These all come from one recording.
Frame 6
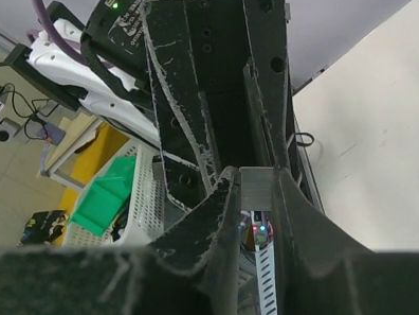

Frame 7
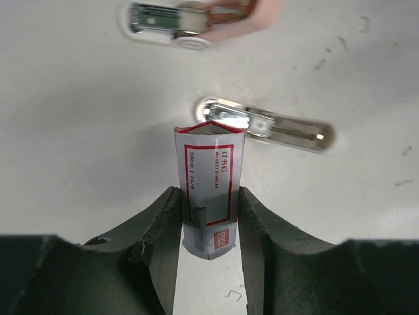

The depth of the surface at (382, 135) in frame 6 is 531 mm.
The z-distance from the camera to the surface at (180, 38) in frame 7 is 185 mm.
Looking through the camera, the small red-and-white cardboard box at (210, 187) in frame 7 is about 128 mm away.
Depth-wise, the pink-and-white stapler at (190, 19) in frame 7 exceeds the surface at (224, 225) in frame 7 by 42 mm.
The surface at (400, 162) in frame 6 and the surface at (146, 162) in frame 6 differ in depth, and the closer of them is the surface at (400, 162) in frame 6.
